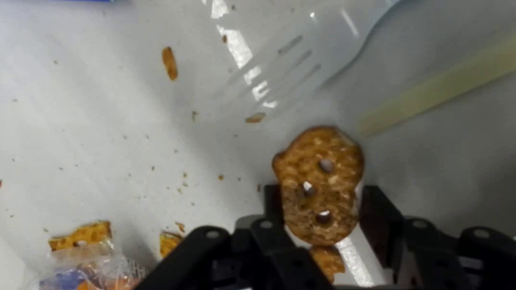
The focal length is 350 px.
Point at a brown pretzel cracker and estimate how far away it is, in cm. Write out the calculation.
Pixel: (324, 180)
Edges: (310, 127), (335, 243)
Apparent size = √((335 - 310)² + (243 - 127)²) = 119 px
Real size ≈ 5.6 cm
Distance = focal length × real size / apparent size = 350 × 5.6 / 119 = 16.5 cm
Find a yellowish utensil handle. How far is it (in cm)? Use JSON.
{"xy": [460, 80], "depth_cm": 14.3}
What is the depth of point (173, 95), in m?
0.159
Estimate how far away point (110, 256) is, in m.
0.183
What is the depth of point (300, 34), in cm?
14.3
